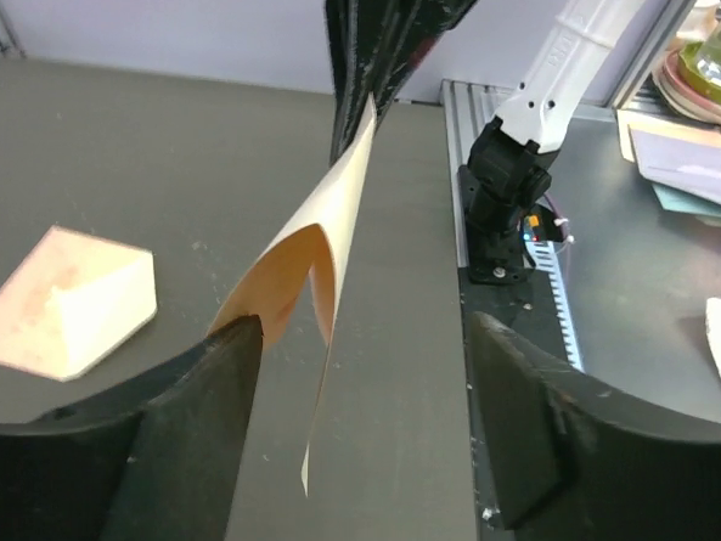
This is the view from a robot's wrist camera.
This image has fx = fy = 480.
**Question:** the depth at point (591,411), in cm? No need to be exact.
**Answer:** 8 centimeters or so.

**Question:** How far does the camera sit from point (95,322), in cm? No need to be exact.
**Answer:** Around 48 centimeters.

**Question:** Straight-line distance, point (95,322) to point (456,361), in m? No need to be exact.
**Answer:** 0.38 meters or so.

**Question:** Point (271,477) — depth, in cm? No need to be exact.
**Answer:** It's about 42 centimeters away.

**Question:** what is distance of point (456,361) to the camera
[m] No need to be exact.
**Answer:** It's 0.50 meters away.

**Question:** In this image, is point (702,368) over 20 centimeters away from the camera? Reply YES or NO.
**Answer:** YES

